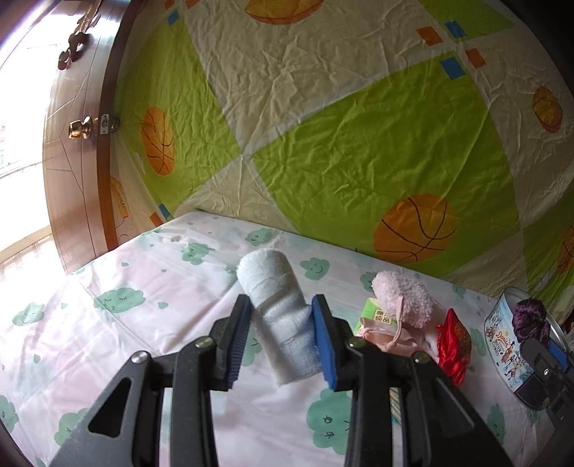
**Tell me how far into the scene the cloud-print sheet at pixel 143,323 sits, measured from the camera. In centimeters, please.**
18.2 centimeters

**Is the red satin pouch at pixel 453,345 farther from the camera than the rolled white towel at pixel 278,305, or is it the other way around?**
the red satin pouch

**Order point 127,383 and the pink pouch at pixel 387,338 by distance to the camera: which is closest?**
point 127,383

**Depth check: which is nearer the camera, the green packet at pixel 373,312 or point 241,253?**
the green packet at pixel 373,312

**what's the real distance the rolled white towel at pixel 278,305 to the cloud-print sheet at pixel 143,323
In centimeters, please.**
16.3 centimeters

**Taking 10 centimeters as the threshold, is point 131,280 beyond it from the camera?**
yes

